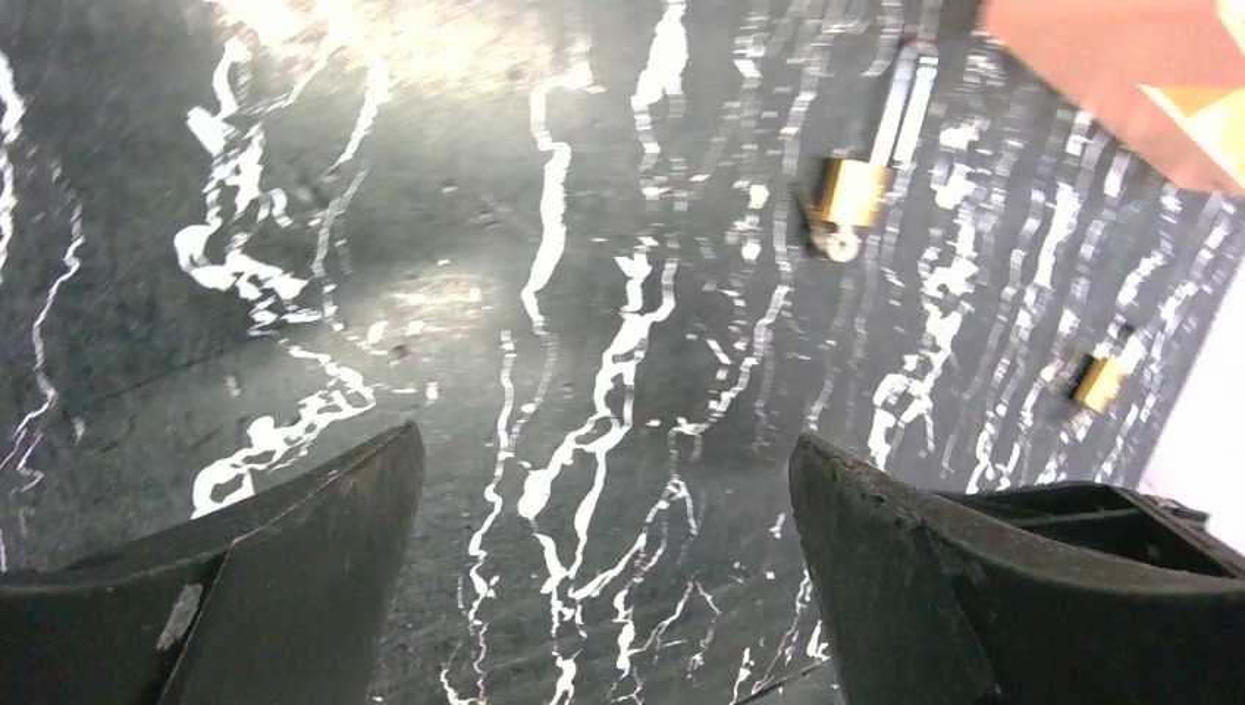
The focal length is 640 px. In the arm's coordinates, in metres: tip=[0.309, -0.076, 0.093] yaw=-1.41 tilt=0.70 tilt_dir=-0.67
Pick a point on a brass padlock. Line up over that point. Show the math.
Brass padlock: pixel (853, 191)
Where the gripper would land: (477, 327)
Offset right in the picture ≈ 0.163 m
Offset up in the picture ≈ 0.032 m
Picture right, in the arm's axes = (cos(yaw), sin(yaw)) = (cos(-1.41), sin(-1.41)) = (0.160, -0.987)
Picture up, in the arm's axes = (-sin(yaw), cos(yaw)) = (0.987, 0.160)
Move = offset right · picture right + offset up · picture up = 0.163 · (0.160, -0.987) + 0.032 · (0.987, 0.160) = (0.058, -0.156) m
Goal = tip + move = (0.309, -0.076) + (0.058, -0.156) = (0.367, -0.232) m
Length of the move = √(0.058² + (-0.156)²) = 0.166 m
Lined up before moving (within 0.02 m)? 0.166 ≥ 0.02, so no
